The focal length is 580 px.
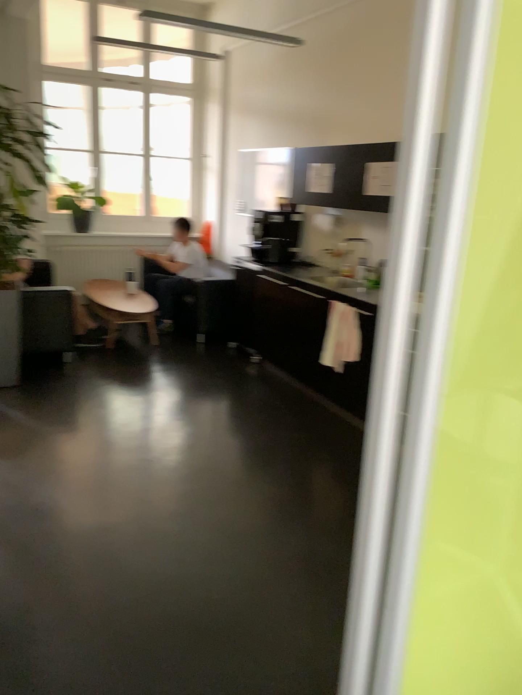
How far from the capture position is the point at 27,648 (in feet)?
6.50

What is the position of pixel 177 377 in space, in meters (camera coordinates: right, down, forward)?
(-0.68, 0.31, 4.75)

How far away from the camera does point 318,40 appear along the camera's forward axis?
466cm

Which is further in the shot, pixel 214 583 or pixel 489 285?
pixel 214 583

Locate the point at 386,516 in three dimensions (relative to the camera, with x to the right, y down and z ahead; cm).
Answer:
(26, 36, 119)

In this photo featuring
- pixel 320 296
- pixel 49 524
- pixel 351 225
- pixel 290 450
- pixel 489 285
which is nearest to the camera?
pixel 489 285

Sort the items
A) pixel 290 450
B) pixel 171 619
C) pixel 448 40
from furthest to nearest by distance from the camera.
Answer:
pixel 290 450
pixel 171 619
pixel 448 40

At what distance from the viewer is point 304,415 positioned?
4.12m

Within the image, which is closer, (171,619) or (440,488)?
(440,488)

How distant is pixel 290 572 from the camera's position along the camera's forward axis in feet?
8.02

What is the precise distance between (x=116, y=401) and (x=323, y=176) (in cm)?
236

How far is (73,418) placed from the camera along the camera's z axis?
3.84 metres

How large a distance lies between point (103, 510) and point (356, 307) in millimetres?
2111

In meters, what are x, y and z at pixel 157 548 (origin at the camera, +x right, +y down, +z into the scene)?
(-0.45, 0.92, 2.55)

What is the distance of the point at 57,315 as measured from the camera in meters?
4.78

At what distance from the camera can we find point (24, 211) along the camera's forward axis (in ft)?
13.2

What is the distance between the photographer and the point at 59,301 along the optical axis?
15.6 feet

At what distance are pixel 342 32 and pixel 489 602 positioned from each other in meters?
4.26

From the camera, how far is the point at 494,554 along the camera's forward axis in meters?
1.35

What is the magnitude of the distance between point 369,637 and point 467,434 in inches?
19.4

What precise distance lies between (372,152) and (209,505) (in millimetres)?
2737

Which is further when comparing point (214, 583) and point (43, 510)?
point (43, 510)

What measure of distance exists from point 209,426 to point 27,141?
2.31 meters
